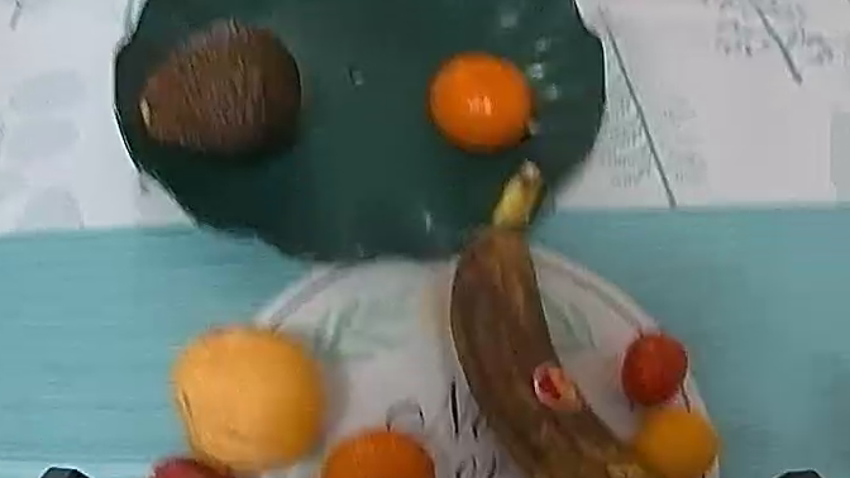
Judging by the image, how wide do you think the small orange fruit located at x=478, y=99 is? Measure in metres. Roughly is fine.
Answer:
My estimate is 0.05m.
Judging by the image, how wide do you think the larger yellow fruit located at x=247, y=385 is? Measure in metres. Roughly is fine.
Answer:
My estimate is 0.05m.
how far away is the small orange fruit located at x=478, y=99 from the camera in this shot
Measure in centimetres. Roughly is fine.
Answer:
The small orange fruit located at x=478, y=99 sits about 34cm away.
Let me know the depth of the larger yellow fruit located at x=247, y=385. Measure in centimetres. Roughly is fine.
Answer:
Estimated at 25cm.
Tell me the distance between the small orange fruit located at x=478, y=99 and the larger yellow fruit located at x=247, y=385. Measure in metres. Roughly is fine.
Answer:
~0.16m
